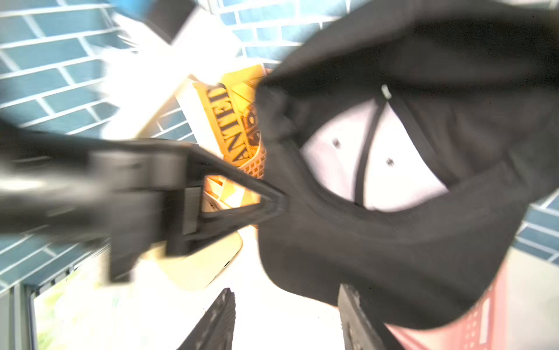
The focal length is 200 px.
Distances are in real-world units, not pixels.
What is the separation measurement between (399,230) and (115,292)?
57.6 cm

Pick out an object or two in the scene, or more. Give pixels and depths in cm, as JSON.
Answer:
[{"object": "brim", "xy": [393, 257], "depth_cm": 16.5}]

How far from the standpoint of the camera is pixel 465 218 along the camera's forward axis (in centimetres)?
14.2

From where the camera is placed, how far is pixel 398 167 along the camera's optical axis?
0.184 metres

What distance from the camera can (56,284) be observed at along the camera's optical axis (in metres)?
0.467

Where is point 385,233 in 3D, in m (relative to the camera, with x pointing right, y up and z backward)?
(0.086, -0.041, -0.163)

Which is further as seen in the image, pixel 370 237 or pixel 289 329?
pixel 289 329

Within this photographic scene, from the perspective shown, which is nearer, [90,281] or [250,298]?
[250,298]

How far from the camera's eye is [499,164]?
0.476ft

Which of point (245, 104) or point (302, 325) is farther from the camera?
point (245, 104)

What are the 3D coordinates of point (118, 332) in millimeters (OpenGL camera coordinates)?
(-315, -270, -376)

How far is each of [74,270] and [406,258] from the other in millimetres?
720

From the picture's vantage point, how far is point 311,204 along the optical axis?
162mm

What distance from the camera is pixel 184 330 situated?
1.197 feet

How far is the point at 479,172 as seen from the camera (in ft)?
0.516

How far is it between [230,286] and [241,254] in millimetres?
69

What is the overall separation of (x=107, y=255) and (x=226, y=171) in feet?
0.235

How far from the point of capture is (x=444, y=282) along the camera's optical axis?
0.502 ft
